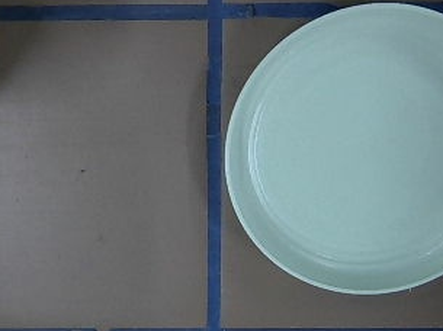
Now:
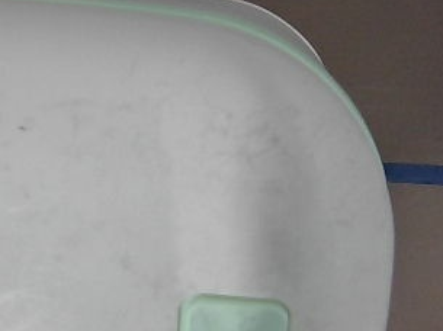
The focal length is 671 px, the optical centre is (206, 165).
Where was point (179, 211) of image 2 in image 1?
out of view
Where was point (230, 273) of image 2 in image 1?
out of view
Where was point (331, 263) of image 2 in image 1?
out of view
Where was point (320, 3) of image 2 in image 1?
out of view
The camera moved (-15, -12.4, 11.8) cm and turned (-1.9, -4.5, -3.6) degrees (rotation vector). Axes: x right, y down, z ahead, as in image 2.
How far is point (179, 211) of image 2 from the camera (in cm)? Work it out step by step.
Match in image 1: out of view, so can't triangulate
Estimated depth ≈ 15.0 cm
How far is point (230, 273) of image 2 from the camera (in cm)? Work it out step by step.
Match in image 1: out of view, so can't triangulate
Estimated depth ≈ 15.3 cm
